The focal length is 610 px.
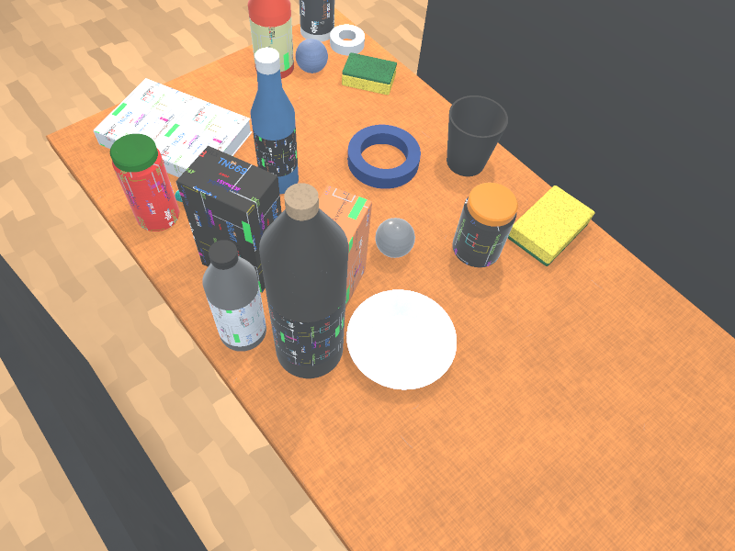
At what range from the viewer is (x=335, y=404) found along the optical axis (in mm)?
756

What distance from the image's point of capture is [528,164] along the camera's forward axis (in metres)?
1.393

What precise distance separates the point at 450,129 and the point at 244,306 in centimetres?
42.4

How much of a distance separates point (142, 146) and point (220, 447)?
83.6 centimetres

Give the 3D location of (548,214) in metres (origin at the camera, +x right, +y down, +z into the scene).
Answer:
(0.269, -0.091, 0.897)

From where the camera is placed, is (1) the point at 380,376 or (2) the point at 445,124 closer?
(1) the point at 380,376

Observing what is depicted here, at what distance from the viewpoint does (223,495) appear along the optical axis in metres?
1.337

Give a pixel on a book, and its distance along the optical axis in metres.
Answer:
[175,125], 0.950 metres

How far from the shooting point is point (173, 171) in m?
0.926

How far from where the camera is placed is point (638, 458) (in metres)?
0.742

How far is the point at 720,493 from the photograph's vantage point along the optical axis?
0.726 metres

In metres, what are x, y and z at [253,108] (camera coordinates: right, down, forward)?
(-0.153, -0.223, 0.811)

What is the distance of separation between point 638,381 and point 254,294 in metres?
0.511

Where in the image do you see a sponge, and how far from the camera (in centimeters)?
(550, 225), 88.6 centimeters

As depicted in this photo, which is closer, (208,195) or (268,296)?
(268,296)

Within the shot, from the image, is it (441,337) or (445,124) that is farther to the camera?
(445,124)

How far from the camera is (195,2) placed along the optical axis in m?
2.250

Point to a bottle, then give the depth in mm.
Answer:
[305,284], 575 mm

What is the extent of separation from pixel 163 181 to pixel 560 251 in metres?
0.569

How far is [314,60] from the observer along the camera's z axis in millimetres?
1035
